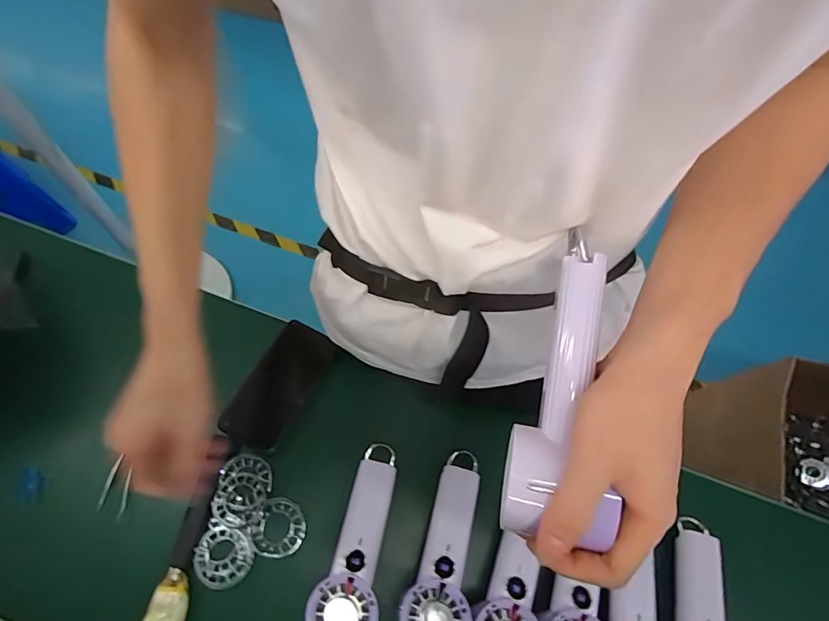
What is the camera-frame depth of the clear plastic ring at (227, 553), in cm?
46.4
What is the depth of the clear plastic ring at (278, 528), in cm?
48.3
